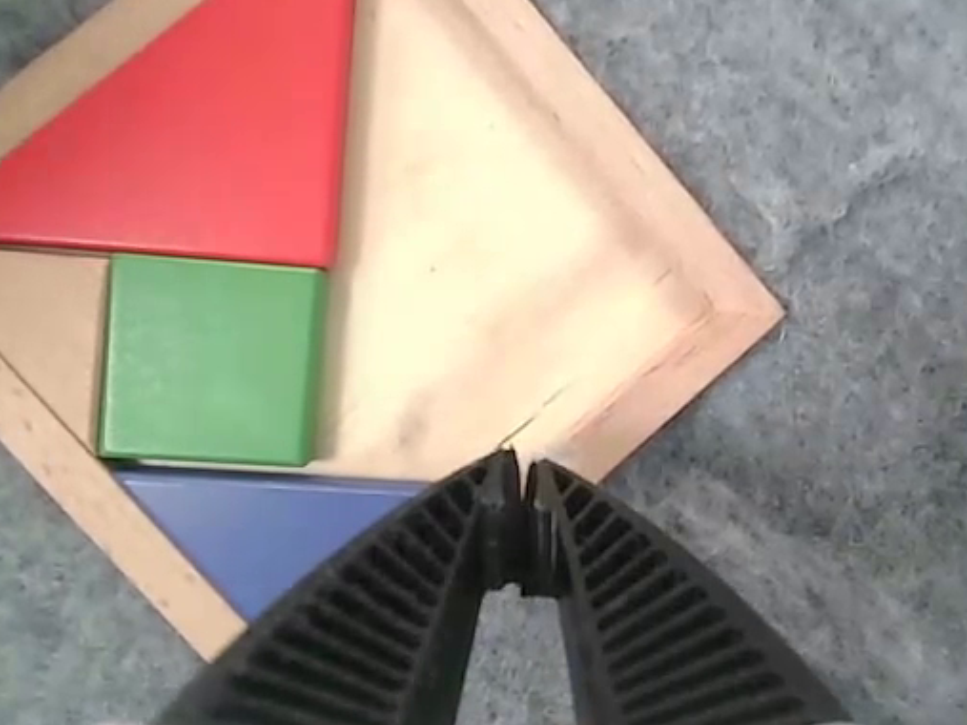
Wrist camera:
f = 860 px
The square wooden tray seen at (571, 86) is placed, relative to the red triangle seen at (206, 134), to the right in this shot.
Relative to the violet-blue triangle seen at (269, 523), the square wooden tray seen at (571, 86) is on the right in the image.
The horizontal direction the green square seen at (214, 357) must move in the image to reach the square wooden tray seen at (571, 86) is right.
Toward the green square seen at (214, 357), the square wooden tray seen at (571, 86) must move in the image in this vertical direction: down.
Sliding the red triangle seen at (206, 134) over to the violet-blue triangle seen at (269, 523) would move it in the image in this vertical direction: down.
